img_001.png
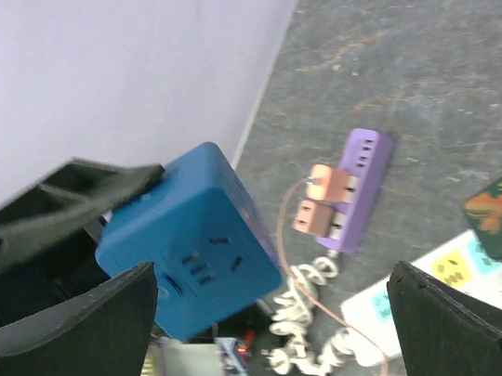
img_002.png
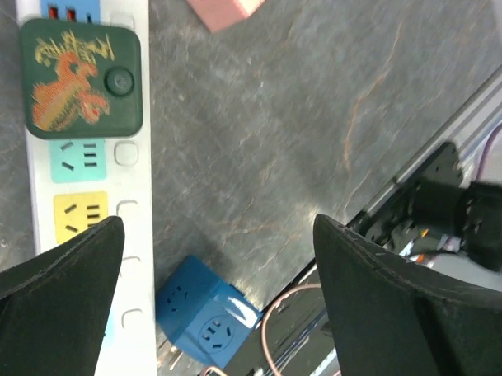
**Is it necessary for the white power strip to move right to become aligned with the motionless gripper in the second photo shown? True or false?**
True

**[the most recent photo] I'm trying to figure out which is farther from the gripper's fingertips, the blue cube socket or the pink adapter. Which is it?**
The pink adapter

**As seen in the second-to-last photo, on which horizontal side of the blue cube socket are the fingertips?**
Right

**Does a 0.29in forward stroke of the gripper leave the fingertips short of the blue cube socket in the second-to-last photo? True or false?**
True

